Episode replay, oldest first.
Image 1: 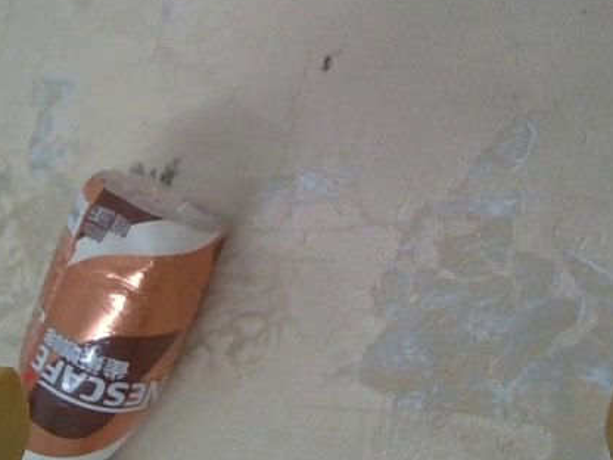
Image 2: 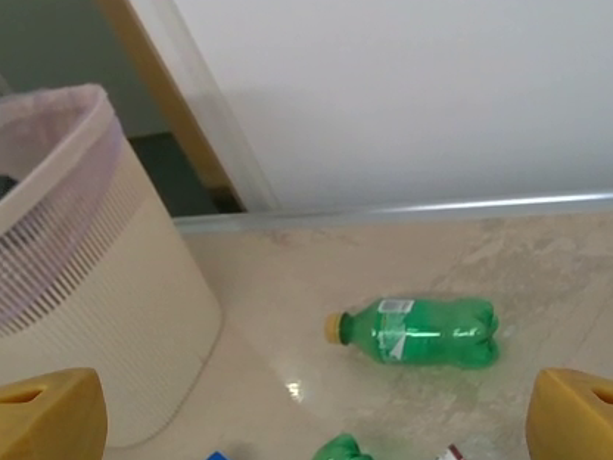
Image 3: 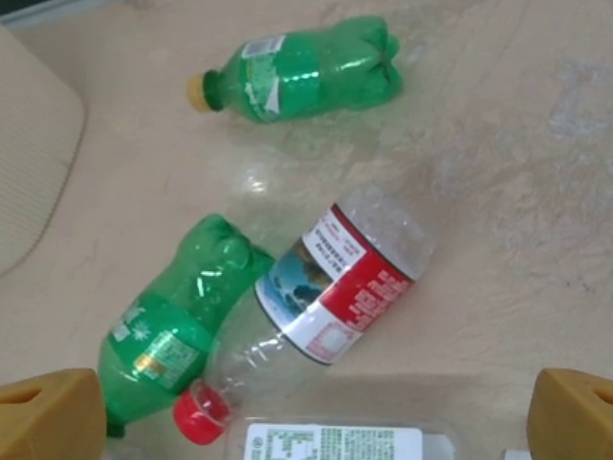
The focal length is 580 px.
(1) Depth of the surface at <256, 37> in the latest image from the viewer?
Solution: ~49.5 centimetres
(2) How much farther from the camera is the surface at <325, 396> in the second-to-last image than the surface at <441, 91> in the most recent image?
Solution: 18.2 centimetres
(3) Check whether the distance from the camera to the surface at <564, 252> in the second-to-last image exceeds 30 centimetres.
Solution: yes
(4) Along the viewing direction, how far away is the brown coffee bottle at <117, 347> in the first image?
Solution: ~20.6 centimetres
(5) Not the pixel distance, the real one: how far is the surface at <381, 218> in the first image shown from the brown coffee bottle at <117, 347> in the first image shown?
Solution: ~10.9 centimetres
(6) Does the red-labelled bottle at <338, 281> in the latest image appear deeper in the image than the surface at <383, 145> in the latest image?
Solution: no
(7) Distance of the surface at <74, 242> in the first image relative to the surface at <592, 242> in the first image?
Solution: ~18.3 centimetres
